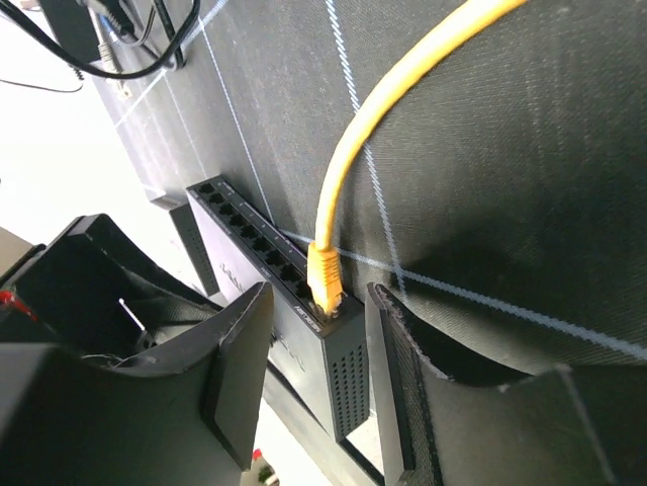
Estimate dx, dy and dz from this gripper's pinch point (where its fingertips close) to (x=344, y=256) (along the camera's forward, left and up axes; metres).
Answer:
(0.021, -0.011, 0.012)

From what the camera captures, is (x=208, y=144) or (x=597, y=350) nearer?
(x=597, y=350)

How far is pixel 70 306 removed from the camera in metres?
0.198

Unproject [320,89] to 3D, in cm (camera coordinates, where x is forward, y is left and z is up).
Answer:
(13.1, 0.1, 5.1)

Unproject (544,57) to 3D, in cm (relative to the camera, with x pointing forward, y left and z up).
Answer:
(7.0, -3.9, 3.3)

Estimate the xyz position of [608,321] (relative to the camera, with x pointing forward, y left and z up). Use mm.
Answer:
(82, -59, -17)

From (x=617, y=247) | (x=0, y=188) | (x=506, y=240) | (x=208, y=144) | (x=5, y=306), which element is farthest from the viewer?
(x=0, y=188)

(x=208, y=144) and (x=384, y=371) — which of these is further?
(x=208, y=144)

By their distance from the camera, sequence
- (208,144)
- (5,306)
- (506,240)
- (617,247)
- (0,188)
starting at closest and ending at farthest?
(617,247), (506,240), (5,306), (208,144), (0,188)

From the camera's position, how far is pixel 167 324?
23.4 centimetres

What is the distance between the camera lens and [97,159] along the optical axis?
74.5 cm

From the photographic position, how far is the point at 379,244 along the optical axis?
143mm

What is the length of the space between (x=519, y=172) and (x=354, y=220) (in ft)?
0.240

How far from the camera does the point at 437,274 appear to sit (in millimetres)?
123

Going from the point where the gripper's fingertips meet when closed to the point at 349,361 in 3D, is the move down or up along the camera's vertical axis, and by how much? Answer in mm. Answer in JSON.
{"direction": "down", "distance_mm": 37}

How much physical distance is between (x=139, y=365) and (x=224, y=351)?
0.016 meters

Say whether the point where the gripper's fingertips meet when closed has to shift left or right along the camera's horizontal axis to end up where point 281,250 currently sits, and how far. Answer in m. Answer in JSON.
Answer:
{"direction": "left", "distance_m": 0.020}

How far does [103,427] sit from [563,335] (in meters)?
0.095

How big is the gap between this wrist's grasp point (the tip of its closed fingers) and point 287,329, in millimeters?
59

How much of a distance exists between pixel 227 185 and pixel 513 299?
0.203 m

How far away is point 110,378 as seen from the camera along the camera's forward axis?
0.042m

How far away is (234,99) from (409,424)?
0.170 meters

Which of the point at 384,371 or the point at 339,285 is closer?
the point at 384,371

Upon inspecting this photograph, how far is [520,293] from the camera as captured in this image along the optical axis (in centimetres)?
9.8

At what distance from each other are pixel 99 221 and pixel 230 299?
123 mm

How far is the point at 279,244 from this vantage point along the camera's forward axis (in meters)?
0.213

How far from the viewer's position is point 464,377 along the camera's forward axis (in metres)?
0.066
